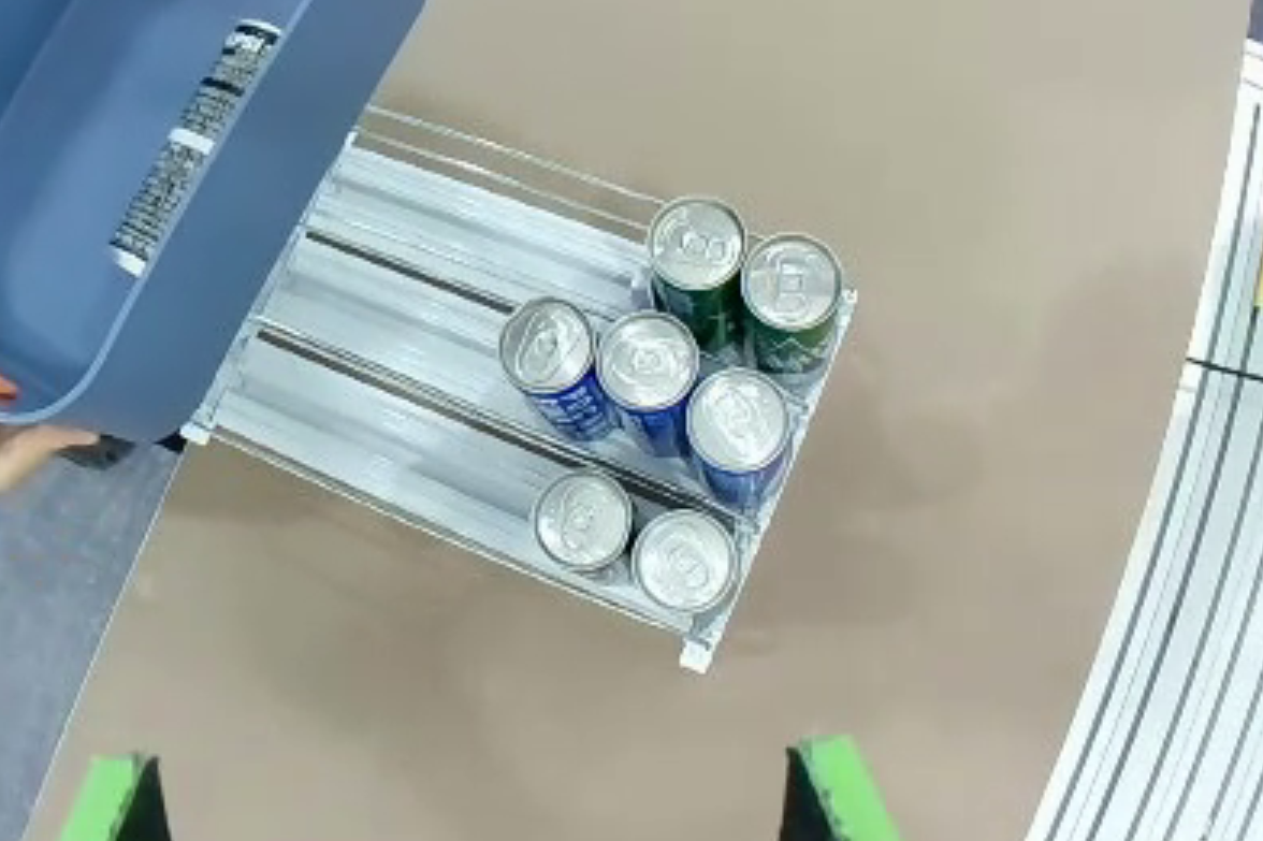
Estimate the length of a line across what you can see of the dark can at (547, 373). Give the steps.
Real size ≈ 4.1 cm
Edges: (517, 382), (595, 361)
Apparent size = √((595 − 517)² + (382 − 361)²) = 81 px
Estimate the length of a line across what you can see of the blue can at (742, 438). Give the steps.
Real size ≈ 4.7 cm
Edges: (691, 438), (787, 438)
Apparent size = 787 − 691 = 96 px
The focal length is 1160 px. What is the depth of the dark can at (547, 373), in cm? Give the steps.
Depth = focal length × real size / apparent size = 1160 × 4.1 / 81 = 58.7 cm
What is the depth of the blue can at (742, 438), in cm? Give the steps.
Depth = focal length × real size / apparent size = 1160 × 4.7 / 96 = 56.8 cm
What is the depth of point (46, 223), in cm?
58.4
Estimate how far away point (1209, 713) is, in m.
0.699
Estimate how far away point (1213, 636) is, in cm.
71.2
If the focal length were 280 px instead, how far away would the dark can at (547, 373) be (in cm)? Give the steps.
Depth = focal length × real size / apparent size = 280 × 4.1 / 81 = 14.2 cm
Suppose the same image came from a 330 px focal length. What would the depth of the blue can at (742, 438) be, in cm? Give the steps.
Depth = focal length × real size / apparent size = 330 × 4.7 / 96 = 16.2 cm
